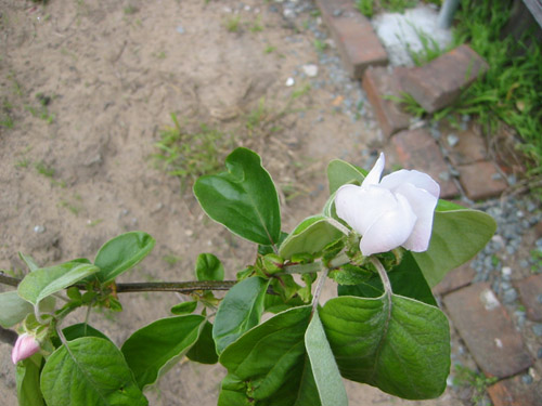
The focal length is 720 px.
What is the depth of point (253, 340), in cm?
33.0
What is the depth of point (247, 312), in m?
0.377
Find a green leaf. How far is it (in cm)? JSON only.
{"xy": [389, 343], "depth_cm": 33.1}
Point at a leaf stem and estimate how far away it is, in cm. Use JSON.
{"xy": [319, 288], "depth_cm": 34.0}
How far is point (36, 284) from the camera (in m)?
0.354
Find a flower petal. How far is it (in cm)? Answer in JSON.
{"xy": [422, 213], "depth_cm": 30.3}
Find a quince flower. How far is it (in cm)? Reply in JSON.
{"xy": [390, 209], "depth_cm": 29.8}
